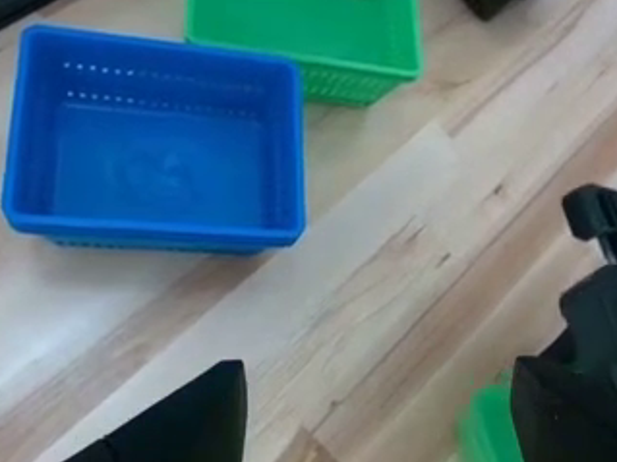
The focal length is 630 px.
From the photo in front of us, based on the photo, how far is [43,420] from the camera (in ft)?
1.137

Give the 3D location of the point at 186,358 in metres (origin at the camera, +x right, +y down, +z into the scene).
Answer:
(-0.074, 0.078, 0.380)

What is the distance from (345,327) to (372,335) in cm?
2.0

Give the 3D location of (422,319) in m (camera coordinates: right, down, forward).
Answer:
(0.079, 0.062, 0.430)

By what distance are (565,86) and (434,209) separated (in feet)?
0.614

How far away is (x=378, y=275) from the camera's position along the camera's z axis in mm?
434

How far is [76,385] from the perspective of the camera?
0.358m

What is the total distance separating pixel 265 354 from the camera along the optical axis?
39.3 cm

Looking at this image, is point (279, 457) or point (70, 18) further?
point (70, 18)

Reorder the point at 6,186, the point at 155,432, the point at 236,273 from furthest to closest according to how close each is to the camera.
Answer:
the point at 236,273 > the point at 6,186 > the point at 155,432

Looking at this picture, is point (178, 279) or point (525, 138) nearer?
point (178, 279)

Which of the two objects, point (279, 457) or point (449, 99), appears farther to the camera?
point (449, 99)

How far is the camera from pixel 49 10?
17.24 inches

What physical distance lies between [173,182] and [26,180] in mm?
94

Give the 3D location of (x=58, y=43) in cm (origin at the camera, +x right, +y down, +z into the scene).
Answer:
(-13.7, -10.2, 35.4)

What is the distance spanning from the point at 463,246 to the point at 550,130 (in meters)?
0.143

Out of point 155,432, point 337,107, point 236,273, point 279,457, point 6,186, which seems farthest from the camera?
point 337,107

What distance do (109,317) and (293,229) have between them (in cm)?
12.6

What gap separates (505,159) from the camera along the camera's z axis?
49.9 cm

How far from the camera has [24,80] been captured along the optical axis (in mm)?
336

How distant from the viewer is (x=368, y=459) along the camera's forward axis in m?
0.387

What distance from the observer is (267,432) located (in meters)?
0.377

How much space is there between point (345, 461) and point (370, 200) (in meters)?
0.182
